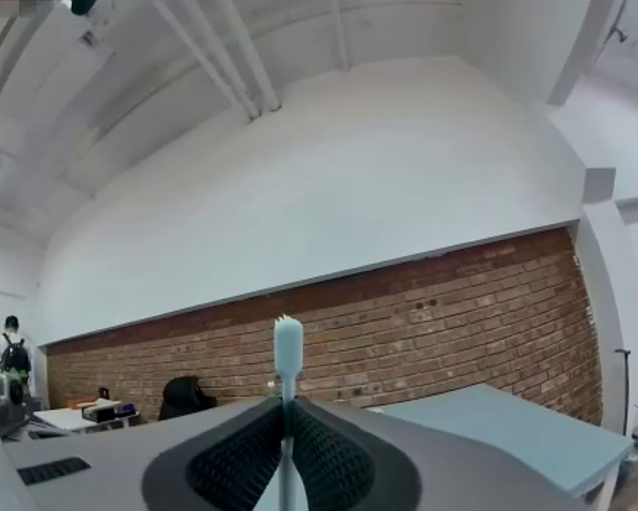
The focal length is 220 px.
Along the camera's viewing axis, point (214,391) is 1093 mm out.
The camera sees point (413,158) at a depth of 1227 mm.
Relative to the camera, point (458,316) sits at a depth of 1025 mm.
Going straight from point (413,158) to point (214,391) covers 1816 mm.
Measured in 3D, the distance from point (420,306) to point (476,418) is 576 mm.
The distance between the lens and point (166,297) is 1222 mm.
